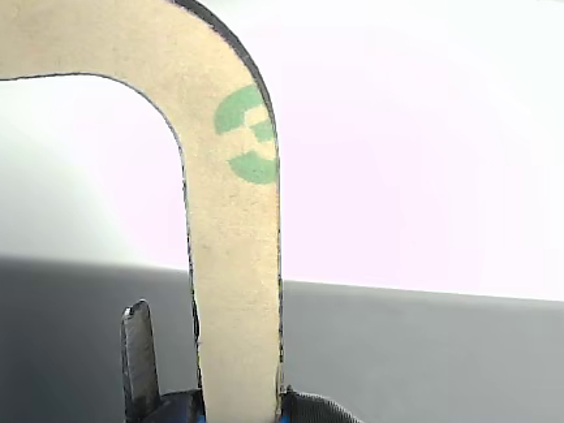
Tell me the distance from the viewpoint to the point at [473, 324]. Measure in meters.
0.241

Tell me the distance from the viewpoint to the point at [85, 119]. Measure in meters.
0.220

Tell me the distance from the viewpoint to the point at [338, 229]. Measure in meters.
0.232

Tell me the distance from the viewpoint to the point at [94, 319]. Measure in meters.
0.237

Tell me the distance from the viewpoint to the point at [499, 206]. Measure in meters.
0.229

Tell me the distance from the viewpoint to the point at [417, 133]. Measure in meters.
0.223

